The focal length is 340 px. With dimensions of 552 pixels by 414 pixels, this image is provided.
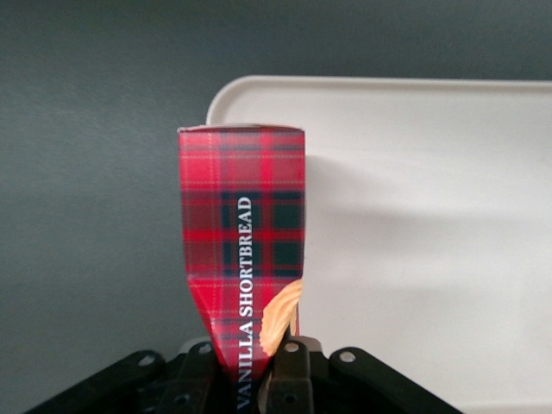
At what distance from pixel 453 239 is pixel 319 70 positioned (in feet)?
0.55

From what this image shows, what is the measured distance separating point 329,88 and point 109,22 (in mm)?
160

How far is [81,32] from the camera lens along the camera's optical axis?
229 mm

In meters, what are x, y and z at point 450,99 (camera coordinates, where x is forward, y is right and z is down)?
(0.250, 0.130, -0.084)

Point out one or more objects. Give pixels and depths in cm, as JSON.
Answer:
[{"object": "tray", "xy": [430, 216], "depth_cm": 25.9}, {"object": "red cookie box", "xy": [244, 233], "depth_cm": 10.6}]

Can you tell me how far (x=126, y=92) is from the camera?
0.23m

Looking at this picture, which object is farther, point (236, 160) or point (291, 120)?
point (291, 120)

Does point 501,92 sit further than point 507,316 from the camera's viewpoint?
No

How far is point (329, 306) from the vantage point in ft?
0.86

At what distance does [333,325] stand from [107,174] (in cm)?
20.4

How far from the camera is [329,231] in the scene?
25.5 centimetres

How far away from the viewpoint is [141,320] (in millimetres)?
252

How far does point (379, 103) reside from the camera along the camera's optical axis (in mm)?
247

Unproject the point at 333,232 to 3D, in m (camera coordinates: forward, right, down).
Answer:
(0.255, 0.042, 0.016)

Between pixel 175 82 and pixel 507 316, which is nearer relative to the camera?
pixel 175 82

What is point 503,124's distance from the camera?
0.839 ft

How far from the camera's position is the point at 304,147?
10.2cm

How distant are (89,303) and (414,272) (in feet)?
0.82
